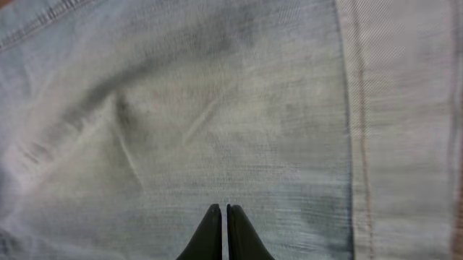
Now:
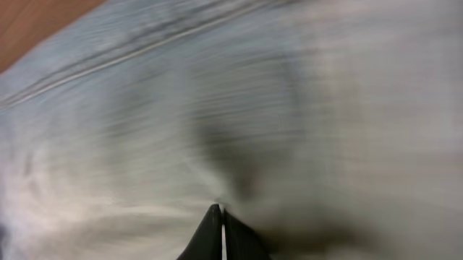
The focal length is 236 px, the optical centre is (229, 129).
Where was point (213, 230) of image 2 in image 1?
on the gripper
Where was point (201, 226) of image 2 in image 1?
on the gripper
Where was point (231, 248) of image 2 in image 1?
on the gripper
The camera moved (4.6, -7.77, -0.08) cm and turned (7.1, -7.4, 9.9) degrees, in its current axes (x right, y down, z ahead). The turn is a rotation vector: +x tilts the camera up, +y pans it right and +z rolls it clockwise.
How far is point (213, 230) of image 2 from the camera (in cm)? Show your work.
Same point in image 1: it moves with the camera, so can't triangulate
Estimated depth ≈ 7.0 cm
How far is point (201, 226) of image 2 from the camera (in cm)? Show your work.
Same point in image 1: it moves with the camera, so can't triangulate
Estimated depth ≈ 7.2 cm
